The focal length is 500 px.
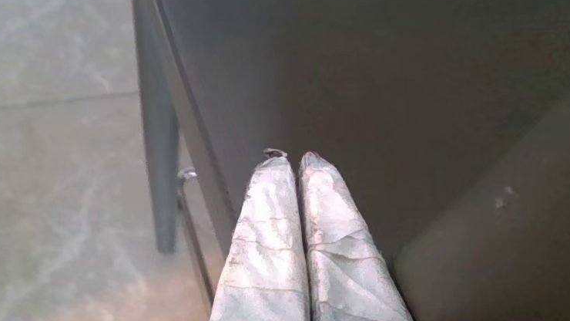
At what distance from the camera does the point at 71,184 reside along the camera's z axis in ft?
2.902

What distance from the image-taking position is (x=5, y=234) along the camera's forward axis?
0.805m

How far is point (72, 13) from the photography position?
1162 mm

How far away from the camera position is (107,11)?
1184 mm

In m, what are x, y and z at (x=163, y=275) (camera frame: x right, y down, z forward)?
(-0.202, 0.190, 0.806)

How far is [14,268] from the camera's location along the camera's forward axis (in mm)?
771

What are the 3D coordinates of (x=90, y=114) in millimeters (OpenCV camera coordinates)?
(-393, -91, 991)

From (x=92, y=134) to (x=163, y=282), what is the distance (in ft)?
1.142

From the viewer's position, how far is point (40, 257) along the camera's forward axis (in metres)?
0.790

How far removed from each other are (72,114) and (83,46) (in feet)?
0.657

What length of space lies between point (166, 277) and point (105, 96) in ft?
1.418

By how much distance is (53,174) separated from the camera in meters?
0.892

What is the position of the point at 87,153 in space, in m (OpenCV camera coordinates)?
(-0.376, -0.012, 0.930)

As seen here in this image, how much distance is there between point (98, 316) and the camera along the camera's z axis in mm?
747

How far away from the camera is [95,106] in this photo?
3.296 feet
